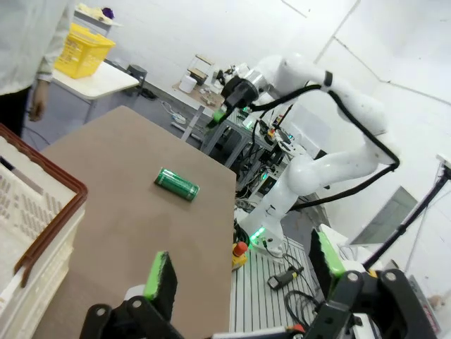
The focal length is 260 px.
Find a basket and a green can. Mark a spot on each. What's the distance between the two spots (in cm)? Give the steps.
Basket: at (85, 51), depth ≈ 88.2 cm
Green can: at (168, 179), depth ≈ 73.8 cm
Offset across the image ≈ 68.1 cm
Depth offset = 88.2 - 73.8 = 14.4 cm
Total distance = √(offset across the image² + depth offset²) = √(68.1² + 14.4²) = 69.6 cm
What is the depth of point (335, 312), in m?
0.069
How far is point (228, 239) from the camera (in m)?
0.736
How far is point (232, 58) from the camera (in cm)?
336.2
